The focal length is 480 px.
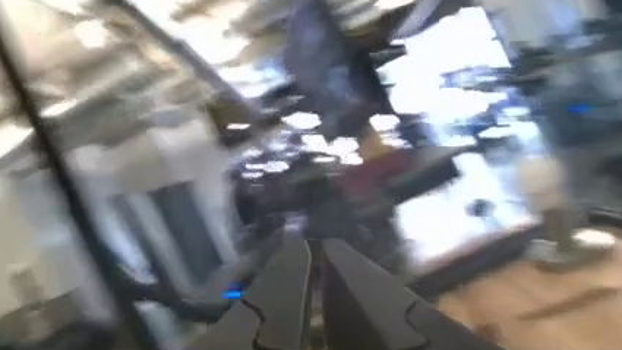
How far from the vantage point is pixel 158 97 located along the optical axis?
3.40 meters

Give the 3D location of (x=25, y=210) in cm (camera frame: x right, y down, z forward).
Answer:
(-188.8, 23.1, 297.4)

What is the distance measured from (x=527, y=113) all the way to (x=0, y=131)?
3809 millimetres

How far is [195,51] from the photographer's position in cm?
335.1

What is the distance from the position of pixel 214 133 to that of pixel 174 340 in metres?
2.77

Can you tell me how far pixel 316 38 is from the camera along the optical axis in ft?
3.74

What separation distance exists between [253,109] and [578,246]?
9.884 feet

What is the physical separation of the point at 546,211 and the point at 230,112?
118.97 inches

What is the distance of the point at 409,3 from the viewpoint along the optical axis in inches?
152.47

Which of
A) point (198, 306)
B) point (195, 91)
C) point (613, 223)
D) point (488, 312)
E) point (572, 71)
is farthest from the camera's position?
point (572, 71)

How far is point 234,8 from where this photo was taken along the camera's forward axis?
3308 millimetres

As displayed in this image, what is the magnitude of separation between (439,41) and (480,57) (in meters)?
0.34

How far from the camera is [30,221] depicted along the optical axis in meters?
2.96

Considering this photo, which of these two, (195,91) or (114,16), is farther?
(195,91)

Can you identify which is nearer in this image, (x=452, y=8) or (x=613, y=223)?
(x=613, y=223)

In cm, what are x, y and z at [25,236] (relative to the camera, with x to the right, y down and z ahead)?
(-186.2, 40.0, 293.2)

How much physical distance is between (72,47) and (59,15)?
292 millimetres

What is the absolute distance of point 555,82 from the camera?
12.301 ft

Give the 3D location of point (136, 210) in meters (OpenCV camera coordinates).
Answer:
(-1.205, 0.242, 3.182)

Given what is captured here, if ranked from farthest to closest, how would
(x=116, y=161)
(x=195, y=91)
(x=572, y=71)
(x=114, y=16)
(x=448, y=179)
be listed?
(x=572, y=71) → (x=195, y=91) → (x=116, y=161) → (x=114, y=16) → (x=448, y=179)

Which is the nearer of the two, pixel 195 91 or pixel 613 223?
pixel 613 223

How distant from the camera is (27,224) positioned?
9.684 feet

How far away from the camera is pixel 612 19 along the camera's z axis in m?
3.71
